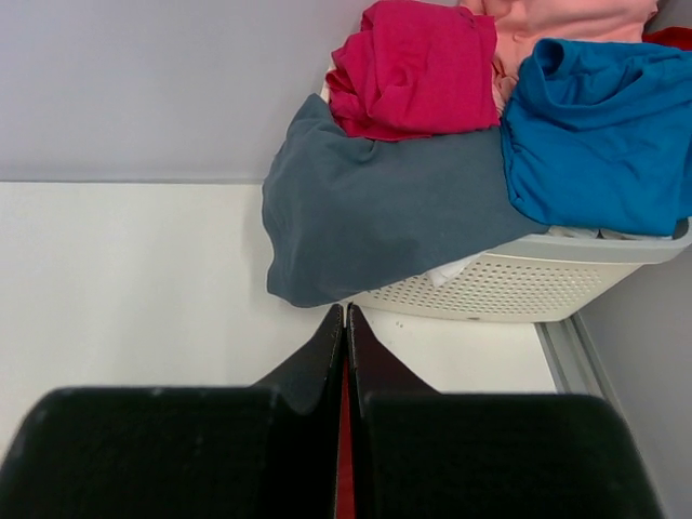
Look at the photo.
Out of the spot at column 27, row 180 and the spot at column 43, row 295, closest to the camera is the spot at column 43, row 295.
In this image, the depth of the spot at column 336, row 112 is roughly 41.3 centimeters.
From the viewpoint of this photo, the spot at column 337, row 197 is 34.9 centimeters away.
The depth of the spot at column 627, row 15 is 42.9 centimeters.
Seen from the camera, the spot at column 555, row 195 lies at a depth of 37.8 centimeters.
